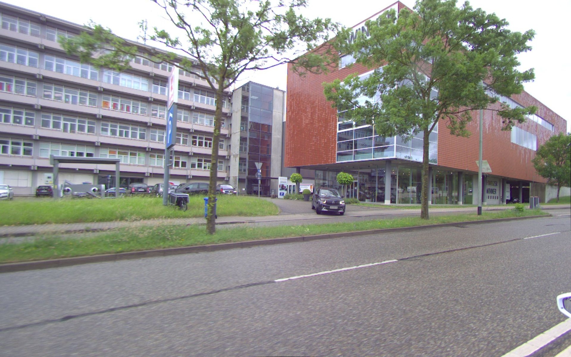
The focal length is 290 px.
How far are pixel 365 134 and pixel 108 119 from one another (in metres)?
42.9

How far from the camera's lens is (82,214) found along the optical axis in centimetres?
1319

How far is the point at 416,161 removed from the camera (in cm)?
3047

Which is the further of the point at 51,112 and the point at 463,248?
the point at 51,112

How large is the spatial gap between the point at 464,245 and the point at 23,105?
185ft

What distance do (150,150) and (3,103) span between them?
1980 cm

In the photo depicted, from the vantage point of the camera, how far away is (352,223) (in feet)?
34.0

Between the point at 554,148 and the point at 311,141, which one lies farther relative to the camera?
the point at 554,148

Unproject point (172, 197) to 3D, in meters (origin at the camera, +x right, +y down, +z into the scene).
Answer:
(-6.45, 0.90, 16.43)

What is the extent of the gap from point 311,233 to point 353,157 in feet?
70.7

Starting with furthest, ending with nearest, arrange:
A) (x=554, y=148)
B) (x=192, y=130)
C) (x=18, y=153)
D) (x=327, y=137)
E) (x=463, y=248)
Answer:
1. (x=192, y=130)
2. (x=18, y=153)
3. (x=554, y=148)
4. (x=327, y=137)
5. (x=463, y=248)

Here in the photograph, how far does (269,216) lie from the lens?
53.1 feet

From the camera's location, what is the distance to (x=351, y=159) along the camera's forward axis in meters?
29.8

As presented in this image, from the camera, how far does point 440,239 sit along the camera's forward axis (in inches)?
336

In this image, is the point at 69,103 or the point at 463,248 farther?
the point at 69,103

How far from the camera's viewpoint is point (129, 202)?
15.2 metres

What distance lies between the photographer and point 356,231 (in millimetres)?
10197

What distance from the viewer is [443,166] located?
34.7m

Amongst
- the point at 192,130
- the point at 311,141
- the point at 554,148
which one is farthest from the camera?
the point at 192,130

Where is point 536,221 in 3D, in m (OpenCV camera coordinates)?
(11.30, 1.78, 13.32)

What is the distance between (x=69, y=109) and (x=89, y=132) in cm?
417

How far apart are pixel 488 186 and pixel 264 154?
38450mm

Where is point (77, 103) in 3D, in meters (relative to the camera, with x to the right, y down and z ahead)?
(-32.62, -11.44, 45.40)
